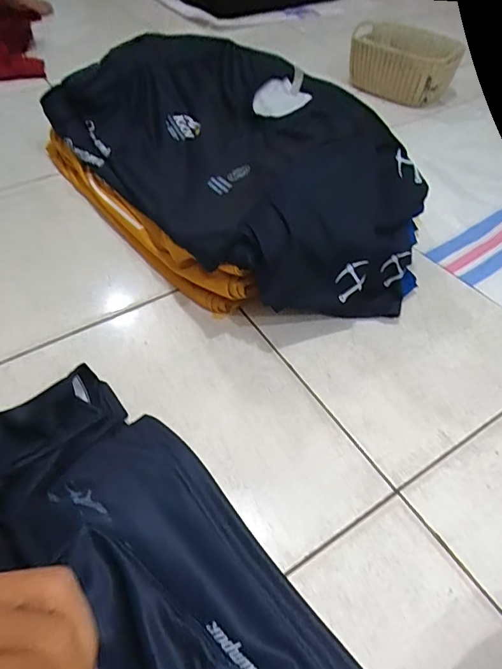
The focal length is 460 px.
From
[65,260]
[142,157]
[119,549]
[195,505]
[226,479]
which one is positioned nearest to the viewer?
[119,549]

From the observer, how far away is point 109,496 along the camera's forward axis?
0.346 metres

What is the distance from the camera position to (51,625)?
0.620 feet

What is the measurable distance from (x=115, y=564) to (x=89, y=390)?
237mm

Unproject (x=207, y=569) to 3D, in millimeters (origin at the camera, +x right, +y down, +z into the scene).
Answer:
(-31, 170, 331)

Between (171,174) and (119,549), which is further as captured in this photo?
(171,174)

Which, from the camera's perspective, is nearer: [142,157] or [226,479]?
[226,479]

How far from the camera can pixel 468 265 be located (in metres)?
0.697

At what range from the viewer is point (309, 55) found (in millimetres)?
1132

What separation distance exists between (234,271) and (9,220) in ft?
1.499

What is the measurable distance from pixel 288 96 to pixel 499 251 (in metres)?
0.402

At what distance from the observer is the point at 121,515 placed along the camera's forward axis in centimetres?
33.5

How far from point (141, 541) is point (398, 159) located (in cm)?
52.8

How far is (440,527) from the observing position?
465 mm

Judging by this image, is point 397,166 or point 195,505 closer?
point 195,505

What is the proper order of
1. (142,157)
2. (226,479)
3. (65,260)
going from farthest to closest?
(65,260) → (142,157) → (226,479)

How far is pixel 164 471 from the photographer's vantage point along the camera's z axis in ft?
1.192

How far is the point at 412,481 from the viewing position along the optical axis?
1.629 ft

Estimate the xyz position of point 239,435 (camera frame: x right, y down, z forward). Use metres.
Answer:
(-0.014, 0.116, 0.527)

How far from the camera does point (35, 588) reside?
0.200m

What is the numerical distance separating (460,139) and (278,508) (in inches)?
33.55

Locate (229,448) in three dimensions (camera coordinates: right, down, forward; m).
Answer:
(-0.025, 0.128, 0.516)

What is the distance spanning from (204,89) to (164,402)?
46.9cm
